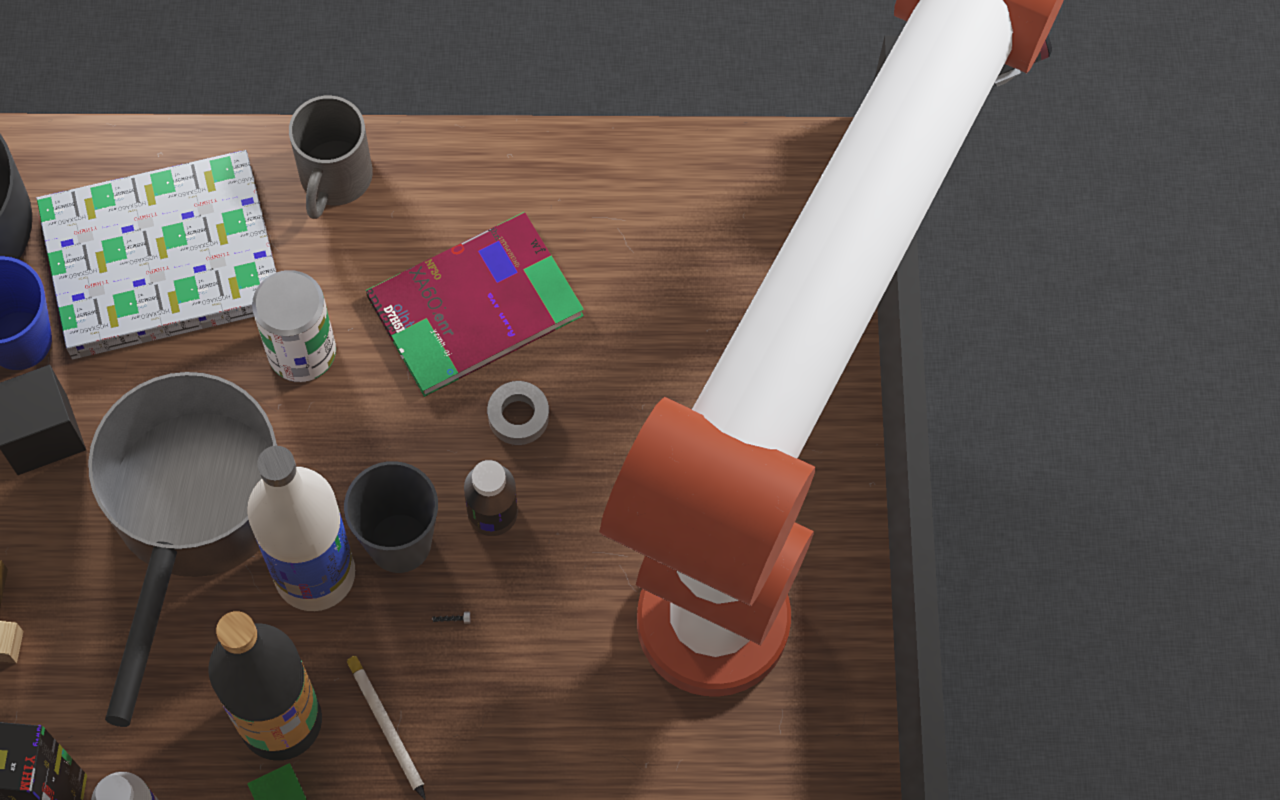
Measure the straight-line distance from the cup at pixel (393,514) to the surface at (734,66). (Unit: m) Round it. 1.3 m
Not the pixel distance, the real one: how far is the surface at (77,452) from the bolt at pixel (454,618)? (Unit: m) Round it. Roughly 0.4 m.
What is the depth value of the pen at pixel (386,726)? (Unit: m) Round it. I'd say 2.1 m.
